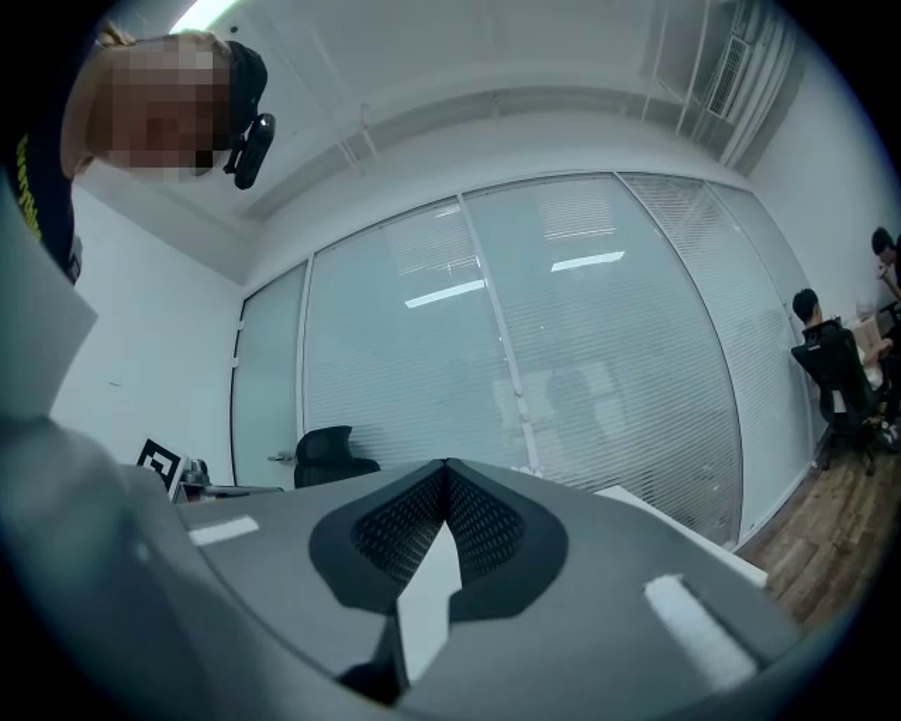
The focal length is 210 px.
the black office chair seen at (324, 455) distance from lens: 76 cm
